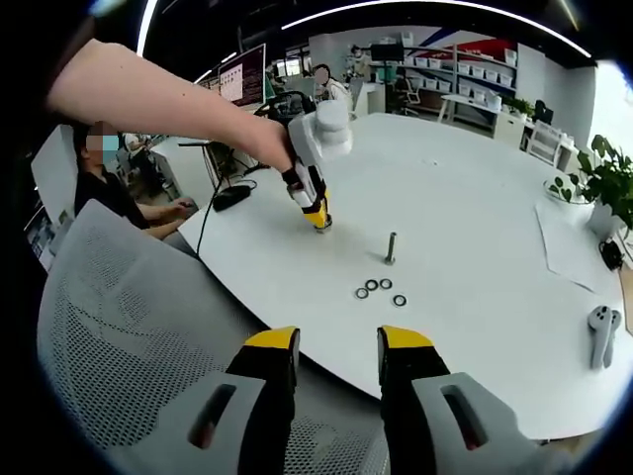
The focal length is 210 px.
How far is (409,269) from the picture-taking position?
0.981 ft

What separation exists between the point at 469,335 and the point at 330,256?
9.76 inches

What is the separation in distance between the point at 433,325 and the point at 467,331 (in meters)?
0.053

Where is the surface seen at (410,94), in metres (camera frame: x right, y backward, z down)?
(1.961, -3.611, -3.269)

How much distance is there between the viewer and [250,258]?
0.362 metres

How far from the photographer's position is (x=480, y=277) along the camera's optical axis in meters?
0.261

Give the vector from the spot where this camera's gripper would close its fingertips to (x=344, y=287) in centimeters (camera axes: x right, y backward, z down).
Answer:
(1.8, -16.8, 1.6)

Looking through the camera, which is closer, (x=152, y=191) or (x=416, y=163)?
(x=416, y=163)

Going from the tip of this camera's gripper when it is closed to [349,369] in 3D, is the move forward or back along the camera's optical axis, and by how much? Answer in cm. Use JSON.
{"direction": "forward", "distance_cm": 8.4}

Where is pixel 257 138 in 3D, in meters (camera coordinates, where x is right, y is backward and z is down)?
(-0.084, -0.231, -0.126)

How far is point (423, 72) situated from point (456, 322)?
508.9 centimetres

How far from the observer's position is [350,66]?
352.3cm

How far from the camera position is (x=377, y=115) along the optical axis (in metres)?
1.006

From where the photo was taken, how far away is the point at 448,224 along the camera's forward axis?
1.157ft

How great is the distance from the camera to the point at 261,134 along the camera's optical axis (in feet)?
0.760

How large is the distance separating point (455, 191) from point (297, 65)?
471.5cm

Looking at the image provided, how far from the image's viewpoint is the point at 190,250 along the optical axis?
0.434 meters

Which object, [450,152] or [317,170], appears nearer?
[317,170]

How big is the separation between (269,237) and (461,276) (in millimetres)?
348

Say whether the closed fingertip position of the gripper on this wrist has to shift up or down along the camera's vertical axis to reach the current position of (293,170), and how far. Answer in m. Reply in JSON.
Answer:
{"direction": "up", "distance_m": 0.148}

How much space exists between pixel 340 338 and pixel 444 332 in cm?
13.8

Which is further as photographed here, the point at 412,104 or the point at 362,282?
the point at 412,104

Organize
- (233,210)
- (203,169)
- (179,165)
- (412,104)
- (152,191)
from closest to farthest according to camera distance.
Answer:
(233,210), (179,165), (203,169), (152,191), (412,104)

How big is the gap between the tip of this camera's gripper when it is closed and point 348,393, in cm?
14.0

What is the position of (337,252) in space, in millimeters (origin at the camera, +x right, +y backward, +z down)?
(22, -344, 24)

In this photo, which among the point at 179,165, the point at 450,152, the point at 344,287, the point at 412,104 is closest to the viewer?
the point at 344,287

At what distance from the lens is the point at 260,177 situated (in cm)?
59.3
